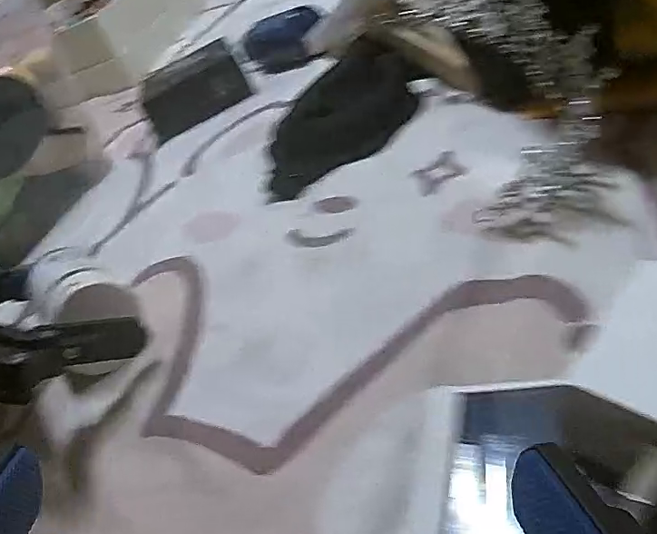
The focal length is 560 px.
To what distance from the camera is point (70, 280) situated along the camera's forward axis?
255mm

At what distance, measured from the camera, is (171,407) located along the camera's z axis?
227 millimetres

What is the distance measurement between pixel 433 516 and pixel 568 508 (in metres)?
0.057

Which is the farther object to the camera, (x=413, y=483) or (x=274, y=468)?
(x=274, y=468)

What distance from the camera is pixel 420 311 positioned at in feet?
0.700

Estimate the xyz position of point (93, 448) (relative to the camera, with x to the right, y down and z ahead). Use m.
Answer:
(-0.103, 0.080, 0.224)

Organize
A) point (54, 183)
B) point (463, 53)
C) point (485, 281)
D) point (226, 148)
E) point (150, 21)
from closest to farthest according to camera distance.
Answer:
point (485, 281) < point (463, 53) < point (226, 148) < point (54, 183) < point (150, 21)

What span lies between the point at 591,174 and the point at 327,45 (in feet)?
0.979

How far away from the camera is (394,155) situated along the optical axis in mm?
304

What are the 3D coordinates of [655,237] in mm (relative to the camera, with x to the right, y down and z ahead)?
(127, -12, 191)

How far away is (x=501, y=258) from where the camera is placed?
0.711 ft

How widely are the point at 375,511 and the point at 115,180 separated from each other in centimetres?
41.2

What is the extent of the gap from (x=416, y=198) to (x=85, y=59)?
2.078 ft

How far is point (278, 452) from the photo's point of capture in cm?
18.8

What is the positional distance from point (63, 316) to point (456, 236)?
0.185 m

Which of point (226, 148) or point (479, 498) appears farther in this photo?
point (226, 148)

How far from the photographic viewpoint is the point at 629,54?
249mm

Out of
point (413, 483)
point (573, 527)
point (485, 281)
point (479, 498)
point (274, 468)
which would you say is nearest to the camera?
point (573, 527)

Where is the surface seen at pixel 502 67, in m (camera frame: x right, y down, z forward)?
(0.100, -0.113, 0.295)

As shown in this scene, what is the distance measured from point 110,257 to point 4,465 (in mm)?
293

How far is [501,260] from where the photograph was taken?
8.50 inches

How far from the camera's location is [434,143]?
299 mm

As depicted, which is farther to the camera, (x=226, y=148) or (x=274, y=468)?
(x=226, y=148)
